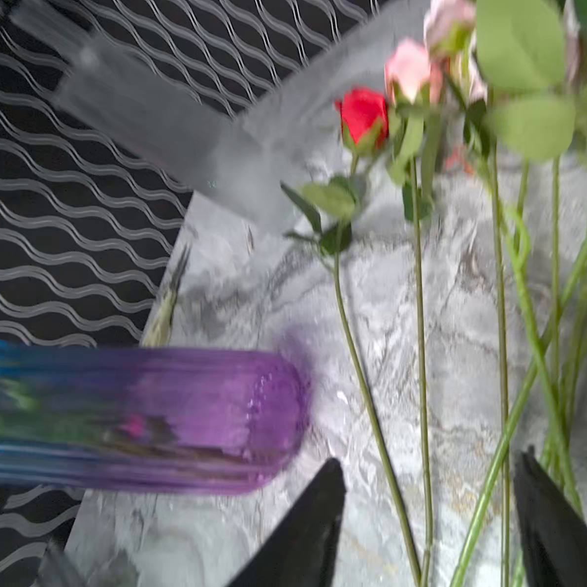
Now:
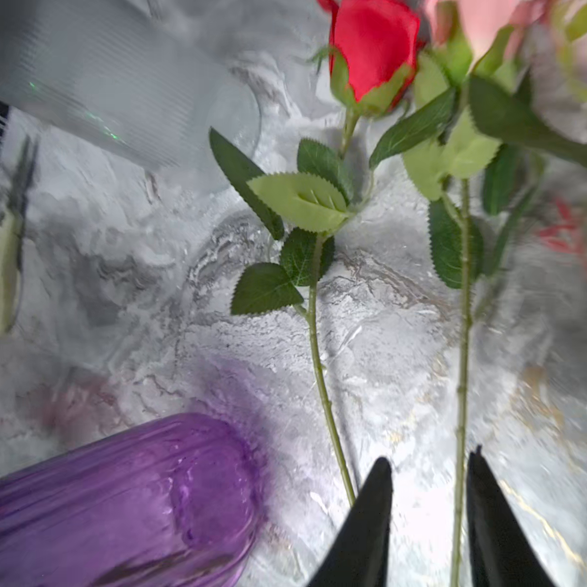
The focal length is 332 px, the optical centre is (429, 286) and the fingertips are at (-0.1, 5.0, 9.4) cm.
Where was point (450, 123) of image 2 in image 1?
[403, 135]
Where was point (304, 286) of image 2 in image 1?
[331, 257]
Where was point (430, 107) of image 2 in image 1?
[394, 134]
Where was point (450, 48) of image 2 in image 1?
[397, 99]
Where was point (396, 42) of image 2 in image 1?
[373, 110]
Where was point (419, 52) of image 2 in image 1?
[387, 111]
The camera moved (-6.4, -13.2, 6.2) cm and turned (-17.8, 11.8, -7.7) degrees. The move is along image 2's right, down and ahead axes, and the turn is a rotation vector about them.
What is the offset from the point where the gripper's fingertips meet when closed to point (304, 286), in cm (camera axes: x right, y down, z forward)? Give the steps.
Match in image 1: (331, 257)
Lens distortion: small
Corrected for the turn = (331, 257) rotated by (17.8, -11.8, 7.7) degrees = (250, 117)
Parallax in y = 117 - 286 = -169 px
Pixels from centre = 117 - 286 = -169 px
Depth = (focal length * move down - pixels from centre * move ahead) / parallax = (332 * (-13.2) - (-169) * 6.2) / (-169) = (-4382.4 - (-1047.8)) / (-169) = -3334.6 / (-169) = 19.7 cm
Right of the camera = (x - centre x) * depth / focal length = (304 - 429) * 19.7 / 332 = -7.4 cm
Down from the camera = (y - centre y) * depth / focal length = (286 - 286) * 19.7 / 332 = 0.0 cm
Offset = (right, down, depth) - fingertips = (-7.4, 0.0, 19.7) - (-0.1, 5.0, 9.4) = (-7.3, -5.0, 10.3) cm
Between the fingers? no
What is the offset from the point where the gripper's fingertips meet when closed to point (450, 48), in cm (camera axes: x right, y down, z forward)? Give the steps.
Match in image 1: (397, 99)
Lens distortion: small, but non-square pixels can throw off triangulation
Estimated depth ~ 16.0 cm
Right of the camera ~ 1.1 cm
Down from the camera ~ -10.8 cm
Offset = (right, down, depth) - fingertips = (1.1, -10.8, 16.0) - (-0.1, 5.0, 9.4) = (1.2, -15.8, 6.6) cm
Between the fingers? no
